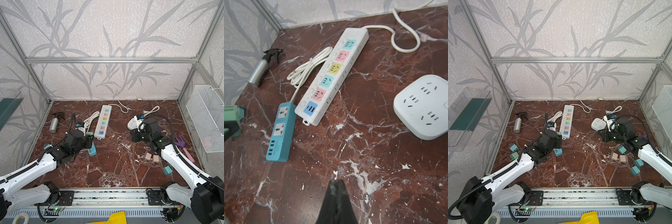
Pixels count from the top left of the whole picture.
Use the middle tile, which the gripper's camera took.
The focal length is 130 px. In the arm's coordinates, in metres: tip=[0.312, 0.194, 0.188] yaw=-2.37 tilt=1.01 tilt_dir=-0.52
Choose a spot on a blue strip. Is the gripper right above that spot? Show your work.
Blue strip: pixel (281, 133)
Where the gripper would land: (372, 183)
Offset right in the picture: about -0.224 m
Offset up in the picture: about 0.117 m
Picture right, in the arm's axes = (cos(yaw), sin(yaw)) = (cos(-2.37), sin(-2.37)) = (-0.717, -0.697)
Picture up, in the arm's axes = (-sin(yaw), cos(yaw)) = (0.697, -0.717)
Move = offset right * picture right + offset up * picture up = -0.224 * (-0.717, -0.697) + 0.117 * (0.697, -0.717) = (0.242, 0.072) m
Target = tip + move = (0.312, 0.194) + (0.242, 0.072) = (0.554, 0.266) m
Distance to move = sqrt(0.242^2 + 0.072^2) = 0.252 m
Lined up (within 0.02 m)? 0.252 >= 0.02, so no
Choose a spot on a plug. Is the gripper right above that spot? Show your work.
Plug: pixel (229, 114)
Where the gripper would land: (372, 183)
Offset right in the picture: about -0.208 m
Offset up in the picture: about 0.105 m
Picture right, in the arm's axes = (cos(yaw), sin(yaw)) = (cos(-2.37), sin(-2.37)) = (-0.717, -0.697)
Picture up, in the arm's axes = (-sin(yaw), cos(yaw)) = (0.697, -0.717)
Move = offset right * picture right + offset up * picture up = -0.208 * (-0.717, -0.697) + 0.105 * (0.697, -0.717) = (0.222, 0.070) m
Target = tip + move = (0.312, 0.194) + (0.222, 0.070) = (0.534, 0.264) m
Distance to move = sqrt(0.222^2 + 0.070^2) = 0.233 m
Lined up (within 0.02 m)? 0.233 >= 0.02, so no
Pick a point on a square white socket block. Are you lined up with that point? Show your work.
Square white socket block: pixel (433, 106)
Where the gripper would land: (372, 183)
Offset right in the picture: about 0.126 m
Offset up in the picture: about 0.113 m
Picture right, in the arm's axes = (cos(yaw), sin(yaw)) = (cos(-2.37), sin(-2.37)) = (-0.717, -0.697)
Picture up, in the arm's axes = (-sin(yaw), cos(yaw)) = (0.697, -0.717)
Move = offset right * picture right + offset up * picture up = 0.126 * (-0.717, -0.697) + 0.113 * (0.697, -0.717) = (-0.012, -0.169) m
Target = tip + move = (0.312, 0.194) + (-0.012, -0.169) = (0.300, 0.025) m
Distance to move = sqrt((-0.012)^2 + (-0.169)^2) = 0.169 m
Lined up (within 0.02 m)? 0.169 >= 0.02, so no
